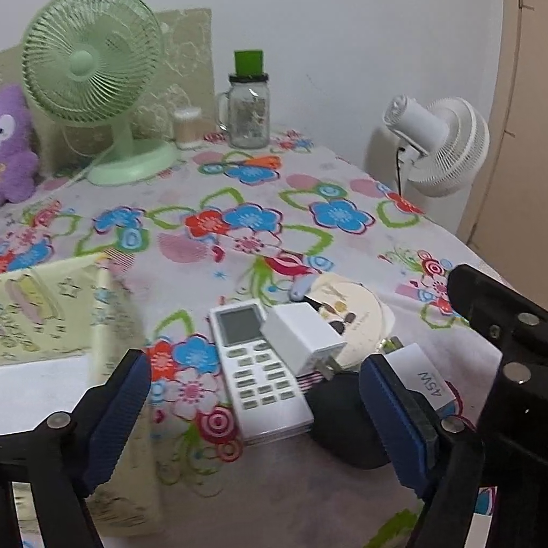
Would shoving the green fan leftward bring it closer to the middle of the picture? no
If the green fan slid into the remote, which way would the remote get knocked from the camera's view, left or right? right
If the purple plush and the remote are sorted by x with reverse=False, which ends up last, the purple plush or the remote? the remote
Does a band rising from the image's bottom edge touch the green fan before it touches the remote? no
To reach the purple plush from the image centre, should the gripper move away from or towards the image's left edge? towards
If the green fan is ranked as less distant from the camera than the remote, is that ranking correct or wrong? wrong
